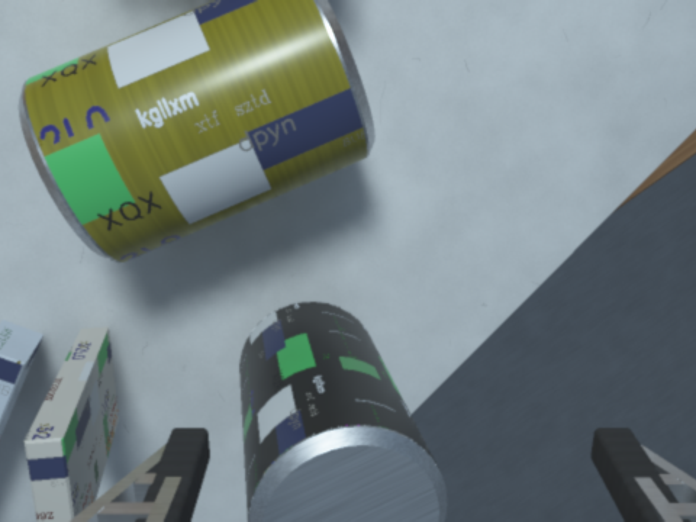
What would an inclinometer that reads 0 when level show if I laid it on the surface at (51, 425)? Approximately 90°.
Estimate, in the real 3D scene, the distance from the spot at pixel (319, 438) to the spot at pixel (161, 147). Approximately 10.6 cm.
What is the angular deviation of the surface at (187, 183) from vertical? Approximately 67°.
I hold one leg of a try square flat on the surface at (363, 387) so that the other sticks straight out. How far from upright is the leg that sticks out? Approximately 90°.
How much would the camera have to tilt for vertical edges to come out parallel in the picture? Approximately 70°.
